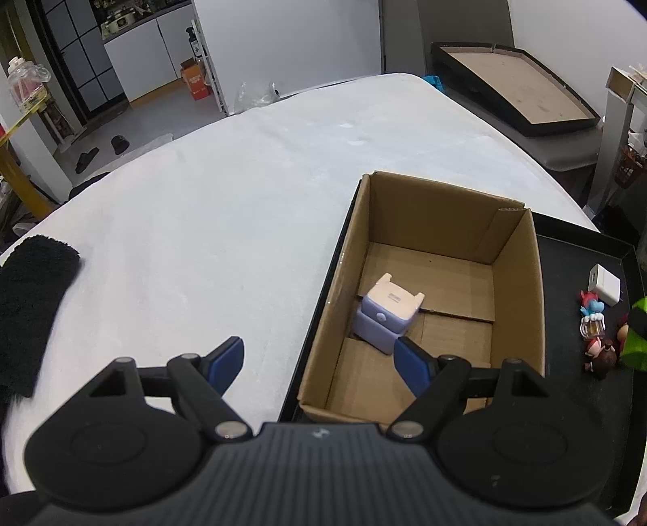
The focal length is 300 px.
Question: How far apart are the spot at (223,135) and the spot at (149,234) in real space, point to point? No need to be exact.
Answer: Approximately 25cm.

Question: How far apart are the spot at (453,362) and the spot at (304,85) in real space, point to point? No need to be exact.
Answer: Approximately 159cm.

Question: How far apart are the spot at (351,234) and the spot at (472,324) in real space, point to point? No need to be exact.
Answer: Approximately 15cm.

